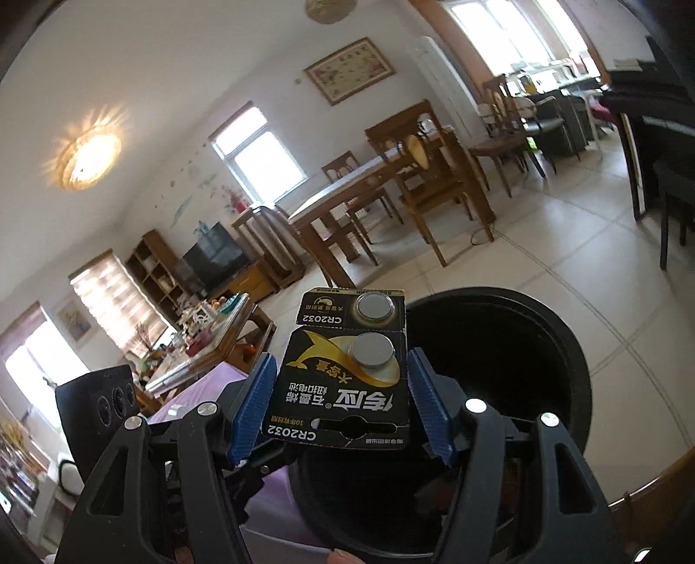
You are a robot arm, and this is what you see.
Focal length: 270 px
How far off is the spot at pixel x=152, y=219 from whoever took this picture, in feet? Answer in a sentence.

The camera is 11.6 feet from the spot at pixel x=152, y=219.

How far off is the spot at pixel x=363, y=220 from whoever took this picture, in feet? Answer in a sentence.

The camera is 11.2 feet from the spot at pixel x=363, y=220.

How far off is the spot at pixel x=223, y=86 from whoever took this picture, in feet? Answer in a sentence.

The camera is 8.5 feet from the spot at pixel x=223, y=86.

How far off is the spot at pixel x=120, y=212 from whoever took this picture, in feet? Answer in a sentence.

The camera is 11.0 feet from the spot at pixel x=120, y=212.

